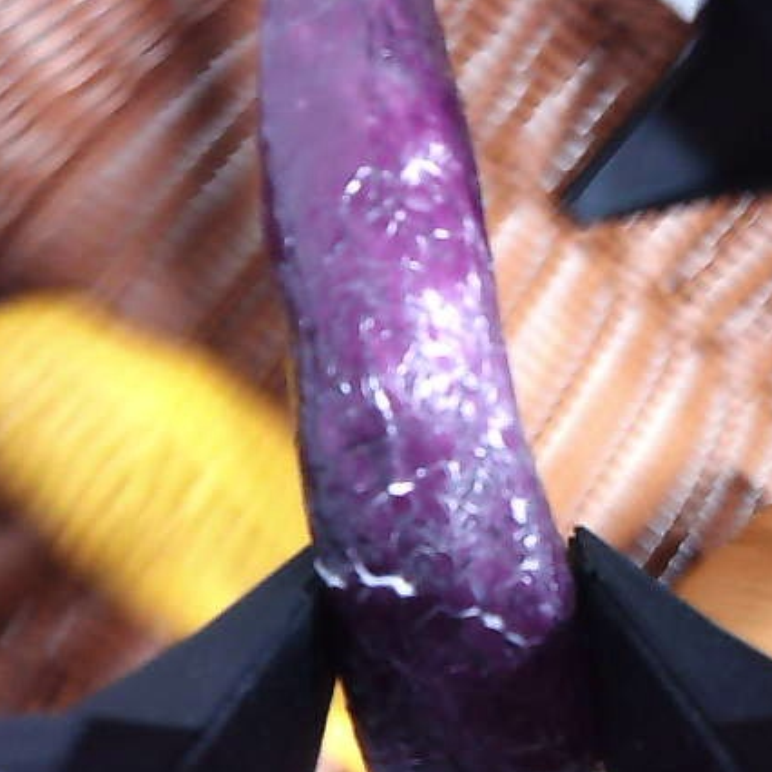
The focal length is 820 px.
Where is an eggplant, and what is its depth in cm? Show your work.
Pixel: (437, 540)
Edge pixels: (299, 416), (507, 368)
Span in the image = sqrt((507 - 299)**2 + (416 - 368)**2) = 213 px
Real span ~ 2.8 cm
Distance = focal length * real span / span in the image = 820 * 2.8 / 213 = 10.8 cm
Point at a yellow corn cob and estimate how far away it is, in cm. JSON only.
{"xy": [64, 415], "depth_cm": 19.4}
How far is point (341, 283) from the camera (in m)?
0.104
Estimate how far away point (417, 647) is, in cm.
10.4
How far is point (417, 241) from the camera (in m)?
0.104
